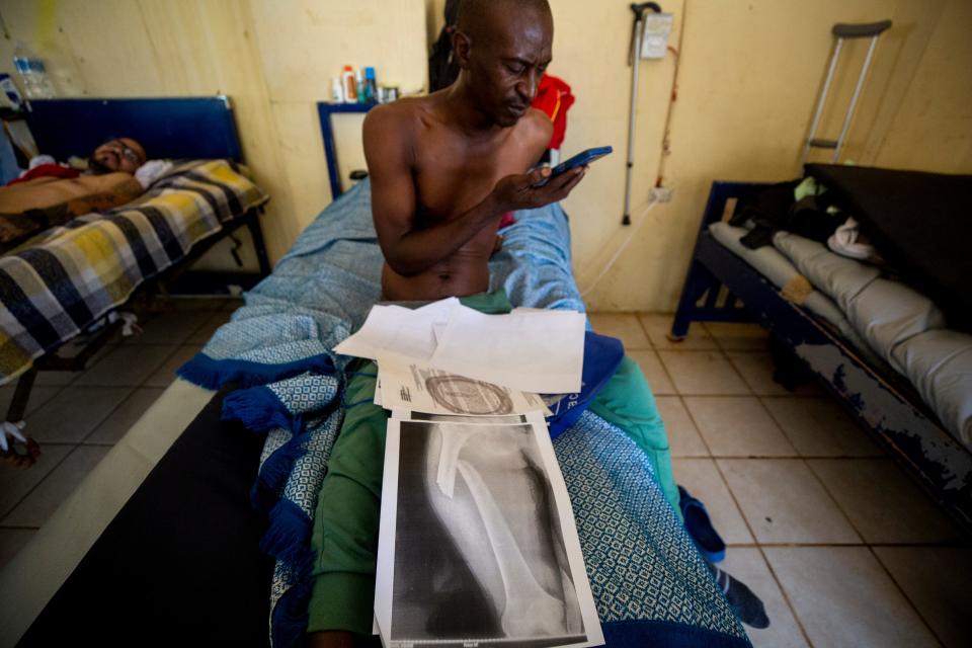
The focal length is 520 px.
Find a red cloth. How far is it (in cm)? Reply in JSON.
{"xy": [554, 105], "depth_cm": 162.6}
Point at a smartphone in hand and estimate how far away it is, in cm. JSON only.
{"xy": [576, 162], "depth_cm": 79.7}
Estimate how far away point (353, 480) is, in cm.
66.6
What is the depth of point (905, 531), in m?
1.257
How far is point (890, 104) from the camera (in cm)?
172.0
